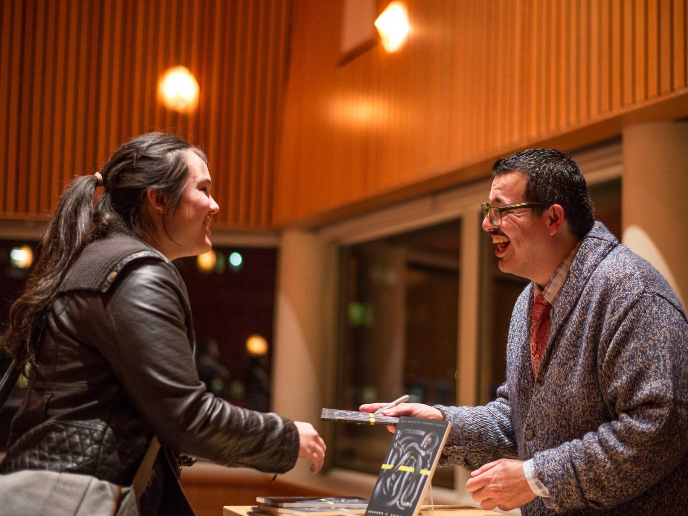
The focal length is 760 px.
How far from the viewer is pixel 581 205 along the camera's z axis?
2.10m

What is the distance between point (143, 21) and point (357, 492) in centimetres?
363

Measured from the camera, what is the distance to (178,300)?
167cm

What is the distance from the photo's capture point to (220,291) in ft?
19.4

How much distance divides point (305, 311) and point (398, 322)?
685 mm

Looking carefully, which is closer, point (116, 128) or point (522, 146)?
point (522, 146)

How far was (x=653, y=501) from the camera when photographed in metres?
1.76

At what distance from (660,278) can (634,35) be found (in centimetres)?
147

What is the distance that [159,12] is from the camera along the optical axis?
219 inches

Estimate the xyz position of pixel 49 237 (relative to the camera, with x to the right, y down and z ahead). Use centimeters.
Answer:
(-71, -5, 186)

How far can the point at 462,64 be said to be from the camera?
388 cm

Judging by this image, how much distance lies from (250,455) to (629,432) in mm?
838

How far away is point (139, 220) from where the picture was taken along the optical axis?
1.91 m

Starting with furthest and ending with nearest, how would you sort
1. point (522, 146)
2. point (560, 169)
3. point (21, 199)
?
point (21, 199), point (522, 146), point (560, 169)

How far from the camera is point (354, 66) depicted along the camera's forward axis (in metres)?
4.78

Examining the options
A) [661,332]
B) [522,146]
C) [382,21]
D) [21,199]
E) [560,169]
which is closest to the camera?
[661,332]

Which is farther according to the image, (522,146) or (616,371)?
(522,146)

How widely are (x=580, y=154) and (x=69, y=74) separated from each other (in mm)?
3720

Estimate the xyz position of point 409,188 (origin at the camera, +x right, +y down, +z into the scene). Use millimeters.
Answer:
(373, -400, 4370)

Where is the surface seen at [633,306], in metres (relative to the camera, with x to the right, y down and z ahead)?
(0.68, 0.11, 1.79)

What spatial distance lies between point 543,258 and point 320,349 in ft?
12.2

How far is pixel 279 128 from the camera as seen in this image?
5.62 metres
